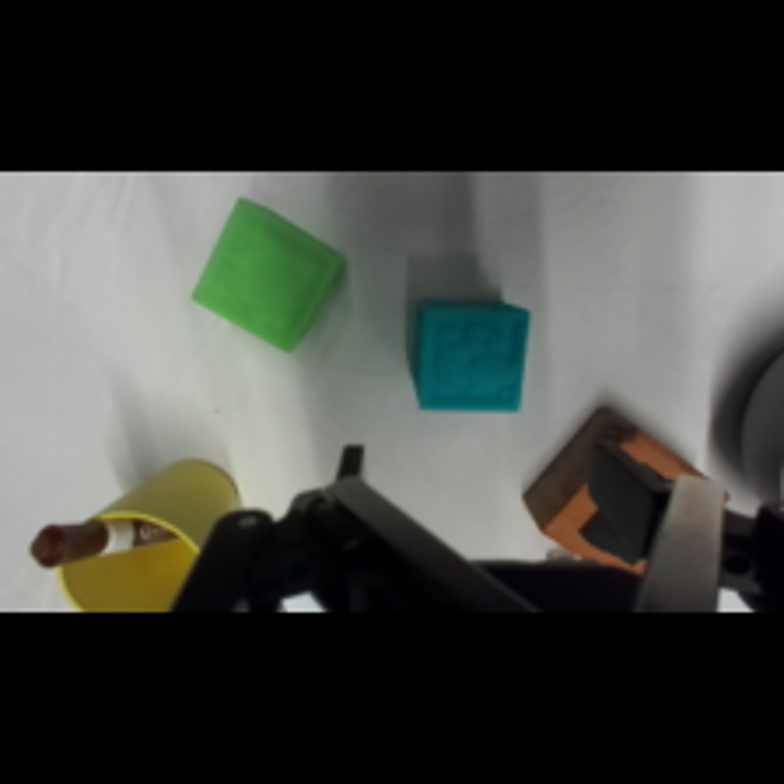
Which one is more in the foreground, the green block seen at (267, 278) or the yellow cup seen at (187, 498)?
green block

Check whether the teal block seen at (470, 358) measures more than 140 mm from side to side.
no

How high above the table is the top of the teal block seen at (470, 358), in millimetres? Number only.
50

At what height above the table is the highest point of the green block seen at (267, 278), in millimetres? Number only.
53

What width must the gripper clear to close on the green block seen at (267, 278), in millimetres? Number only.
57

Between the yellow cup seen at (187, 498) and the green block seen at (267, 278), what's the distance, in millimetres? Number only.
135

